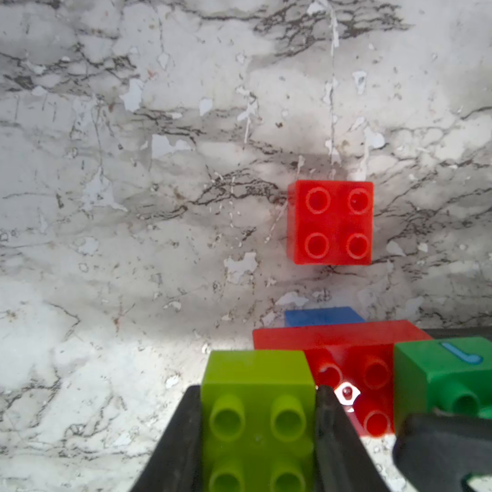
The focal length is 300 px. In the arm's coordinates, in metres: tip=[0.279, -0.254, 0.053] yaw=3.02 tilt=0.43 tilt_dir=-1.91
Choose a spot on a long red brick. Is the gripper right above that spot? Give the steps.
Long red brick: pixel (340, 341)
Where the gripper would land: (253, 398)
Offset right in the image ≈ 0.031 m
Offset up in the image ≈ 0.012 m
Image right, in the arm's axes = (cos(yaw), sin(yaw)) = (cos(3.02), sin(3.02)) = (-0.993, 0.121)
Image up, in the arm's axes = (-sin(yaw), cos(yaw)) = (-0.121, -0.993)
Move = offset right · image right + offset up · image up = 0.031 · (-0.993, 0.121) + 0.012 · (-0.121, -0.993) = (-0.032, -0.008) m
New position = tip + move = (0.279, -0.254) + (-0.032, -0.008) = (0.247, -0.262) m
Length of the move = √((-0.032)² + (-0.008)²) = 0.033 m
Lined up (within 0.02 m)? 0.033 ≥ 0.02, so no
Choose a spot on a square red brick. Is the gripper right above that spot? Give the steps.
Square red brick: pixel (331, 222)
Where the gripper would land: (253, 398)
Offset right in the image ≈ 0.032 m
Offset up in the image ≈ 0.050 m
Image right, in the arm's axes = (cos(yaw), sin(yaw)) = (cos(3.02), sin(3.02)) = (-0.993, 0.121)
Image up, in the arm's axes = (-sin(yaw), cos(yaw)) = (-0.121, -0.993)
Move = offset right · image right + offset up · image up = 0.032 · (-0.993, 0.121) + 0.050 · (-0.121, -0.993) = (-0.038, -0.046) m
New position = tip + move = (0.279, -0.254) + (-0.038, -0.046) = (0.241, -0.300) m
Length of the move = √((-0.038)² + (-0.046)²) = 0.060 m
Lined up (within 0.02 m)? 0.060 ≥ 0.02, so no
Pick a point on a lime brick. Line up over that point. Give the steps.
Lime brick: pixel (256, 418)
Where the gripper would land: (253, 398)
Offset right in the image ≈ -0.001 m
Offset up in the image ≈ 0.005 m, after correcting for the viewing angle (in raw pixels, the point is below the landing spot)
Image right, in the arm's axes = (cos(yaw), sin(yaw)) = (cos(3.02), sin(3.02)) = (-0.993, 0.121)
Image up, in the arm's axes = (-sin(yaw), cos(yaw)) = (-0.121, -0.993)
Move = offset right · image right + offset up · image up = -0.001 · (-0.993, 0.121) + 0.005 · (-0.121, -0.993) = (0.000, -0.005) m
New position = tip + move = (0.279, -0.254) + (0.000, -0.005) = (0.279, -0.259) m
Length of the move = √(0.000² + (-0.005)²) = 0.005 m
Lined up before moving (within 0.02 m)? 0.005 < 0.02, so yes
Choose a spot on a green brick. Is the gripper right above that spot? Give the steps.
Green brick: pixel (462, 382)
Where the gripper would land: (253, 398)
Offset right in the image ≈ 0.054 m
Offset up in the image ≈ 0.012 m
Image right, in the arm's axes = (cos(yaw), sin(yaw)) = (cos(3.02), sin(3.02)) = (-0.993, 0.121)
Image up, in the arm's axes = (-sin(yaw), cos(yaw)) = (-0.121, -0.993)
Move = offset right · image right + offset up · image up = 0.054 · (-0.993, 0.121) + 0.012 · (-0.121, -0.993) = (-0.055, -0.005) m
New position = tip + move = (0.279, -0.254) + (-0.055, -0.005) = (0.224, -0.259) m
Length of the move = √((-0.055)² + (-0.005)²) = 0.055 m
Lined up (within 0.02 m)? 0.055 ≥ 0.02, so no
